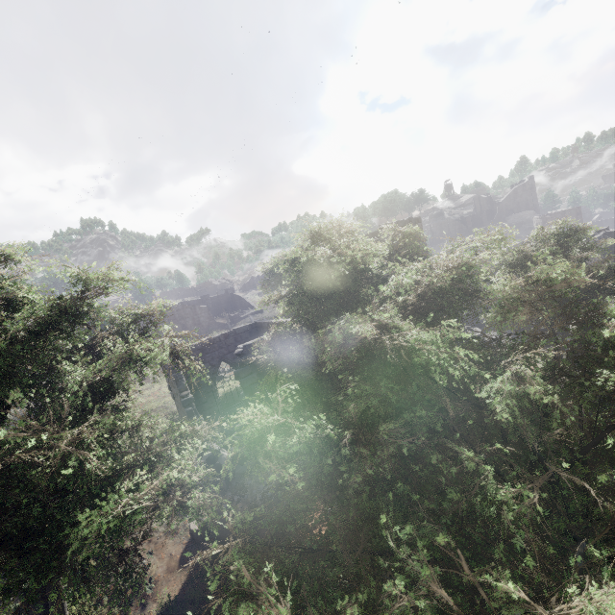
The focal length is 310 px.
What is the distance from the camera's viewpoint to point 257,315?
51938 mm

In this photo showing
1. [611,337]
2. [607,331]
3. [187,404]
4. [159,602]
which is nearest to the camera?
[607,331]

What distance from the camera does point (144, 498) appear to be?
489 cm

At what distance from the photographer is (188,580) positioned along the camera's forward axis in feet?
28.0

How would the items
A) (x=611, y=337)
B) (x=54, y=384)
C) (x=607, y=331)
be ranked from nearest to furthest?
(x=607, y=331), (x=611, y=337), (x=54, y=384)

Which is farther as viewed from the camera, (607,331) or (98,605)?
(98,605)

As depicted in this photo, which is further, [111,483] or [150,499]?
[111,483]

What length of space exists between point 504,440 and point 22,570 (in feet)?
24.4

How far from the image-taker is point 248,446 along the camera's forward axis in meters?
3.45

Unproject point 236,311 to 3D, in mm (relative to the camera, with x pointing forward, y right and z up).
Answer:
(53969, -12396, -759)

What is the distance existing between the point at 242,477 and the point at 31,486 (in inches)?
332

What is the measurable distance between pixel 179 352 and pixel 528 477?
21.4 ft

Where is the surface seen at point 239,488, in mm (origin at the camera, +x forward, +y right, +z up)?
(11117, -2449, -6549)

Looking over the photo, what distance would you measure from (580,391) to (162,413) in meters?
20.7

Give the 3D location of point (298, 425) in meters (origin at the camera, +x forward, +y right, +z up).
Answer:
(3.45, -0.10, -1.32)

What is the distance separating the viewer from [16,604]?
861cm

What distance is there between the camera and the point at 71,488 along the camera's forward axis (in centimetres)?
471

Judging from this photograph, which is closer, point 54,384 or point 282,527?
point 282,527

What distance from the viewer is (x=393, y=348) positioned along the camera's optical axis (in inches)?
158

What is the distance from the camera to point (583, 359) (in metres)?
4.02

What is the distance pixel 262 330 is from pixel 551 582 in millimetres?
16702

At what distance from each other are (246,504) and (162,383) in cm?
1855

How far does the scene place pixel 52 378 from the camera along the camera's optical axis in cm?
655
